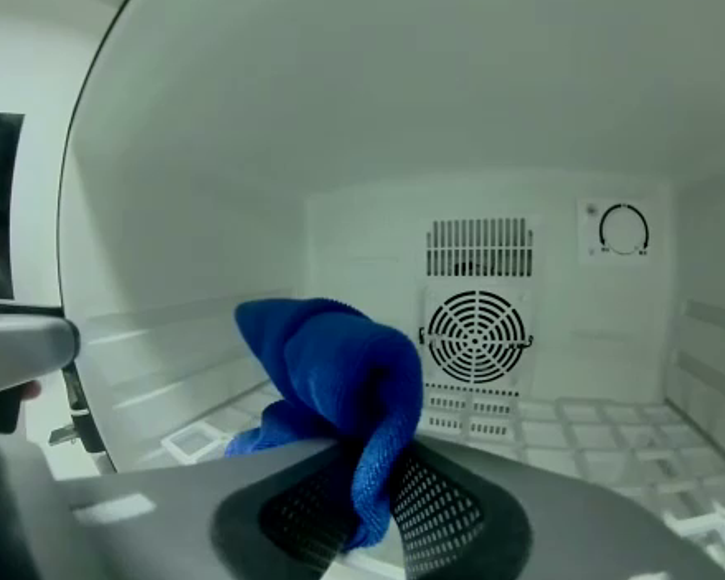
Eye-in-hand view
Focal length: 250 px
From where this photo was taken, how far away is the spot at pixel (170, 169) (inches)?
It's about 5.3 in away.
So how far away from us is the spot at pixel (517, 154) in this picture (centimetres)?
About 14.9 cm.
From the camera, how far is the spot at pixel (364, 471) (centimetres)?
Maybe 6.0 cm.
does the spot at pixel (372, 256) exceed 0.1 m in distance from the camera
Yes.
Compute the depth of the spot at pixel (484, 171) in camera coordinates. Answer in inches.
The depth is 7.0 in.
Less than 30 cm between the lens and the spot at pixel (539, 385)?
Yes.
